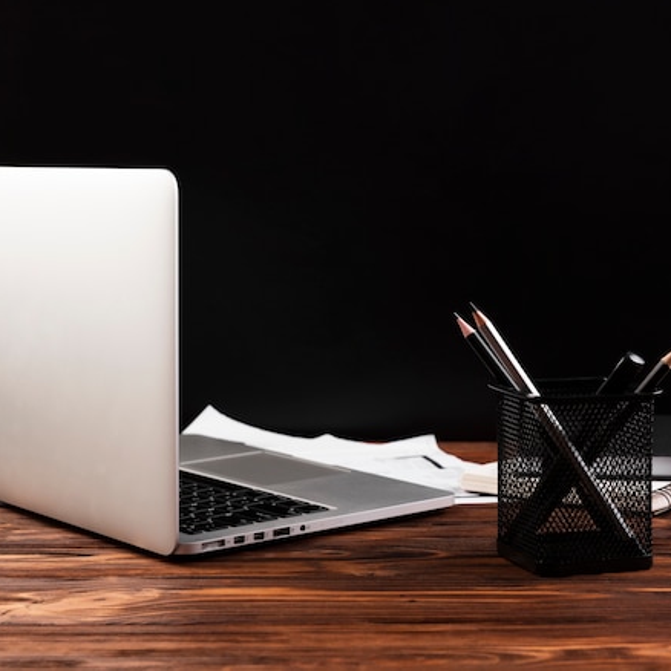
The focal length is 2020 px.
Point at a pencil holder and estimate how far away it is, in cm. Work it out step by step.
Position in the image: (575, 480)
Edge pixels: (570, 380), (579, 573)
Span in the image = sqrt((579 - 570)^2 + (573 - 380)^2) = 193 px
Real span ≈ 10.5 cm
Depth = focal length * real span / span in the image = 2020 * 10.5 / 193 = 109.9 cm
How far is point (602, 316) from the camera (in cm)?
148.3
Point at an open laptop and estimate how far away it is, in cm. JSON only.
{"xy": [97, 368], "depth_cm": 112.4}
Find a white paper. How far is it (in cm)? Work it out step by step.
Position in the image: (351, 451)
Edge pixels: (192, 423), (486, 500)
Span in the image = sqrt((486 - 192)^2 + (500 - 423)^2) = 304 px
Real span ≈ 21.0 cm
Depth = focal length * real span / span in the image = 2020 * 21.0 / 304 = 139.5 cm
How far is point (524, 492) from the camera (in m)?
1.101
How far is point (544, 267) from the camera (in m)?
1.485
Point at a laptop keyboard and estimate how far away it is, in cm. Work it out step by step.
Position in the image: (230, 504)
Edge pixels: (178, 503), (327, 509)
Span in the image = sqrt((327 - 178)^2 + (509 - 503)^2) = 149 px
Real span ≈ 8.6 cm
Depth = focal length * real span / span in the image = 2020 * 8.6 / 149 = 116.6 cm
